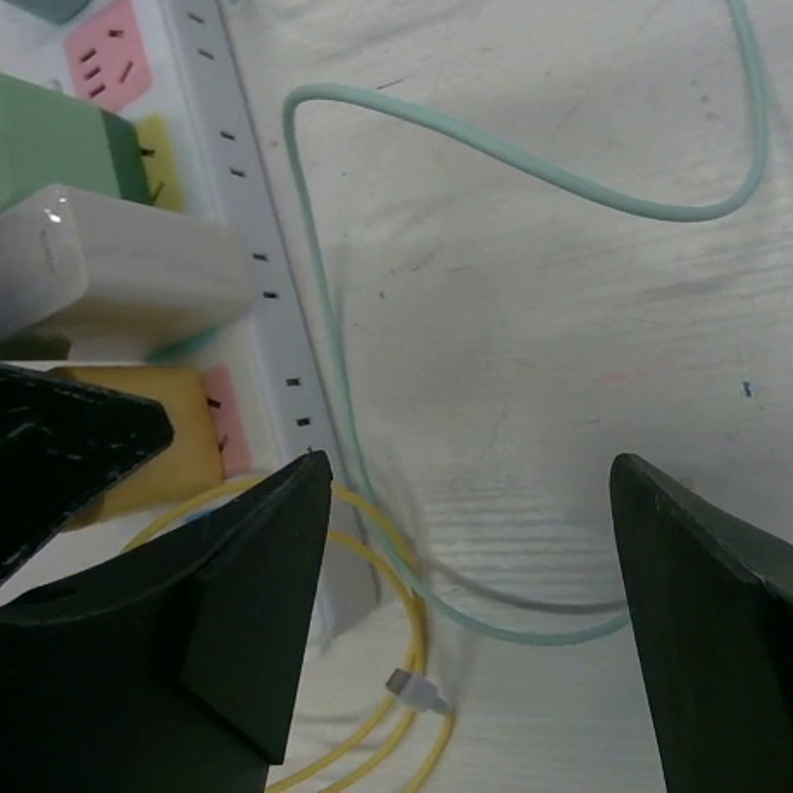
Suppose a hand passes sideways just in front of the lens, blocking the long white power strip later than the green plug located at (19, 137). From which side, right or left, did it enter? Left
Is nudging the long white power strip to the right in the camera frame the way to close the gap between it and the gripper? Yes
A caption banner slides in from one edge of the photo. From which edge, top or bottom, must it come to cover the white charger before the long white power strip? Bottom
